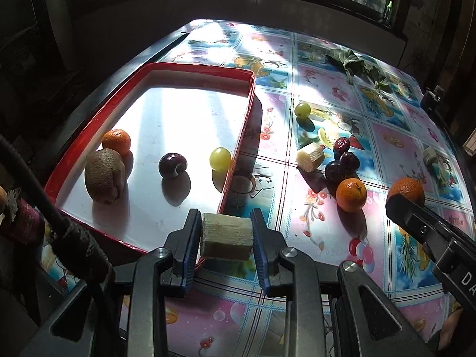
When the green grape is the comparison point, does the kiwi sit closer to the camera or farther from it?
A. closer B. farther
A.
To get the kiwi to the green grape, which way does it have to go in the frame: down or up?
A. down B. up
B.
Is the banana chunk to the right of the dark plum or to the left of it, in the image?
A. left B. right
B.
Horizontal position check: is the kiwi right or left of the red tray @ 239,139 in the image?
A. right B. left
B.
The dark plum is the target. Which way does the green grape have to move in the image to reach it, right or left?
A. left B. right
A.
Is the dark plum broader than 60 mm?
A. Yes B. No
B.
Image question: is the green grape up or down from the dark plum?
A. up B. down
A.
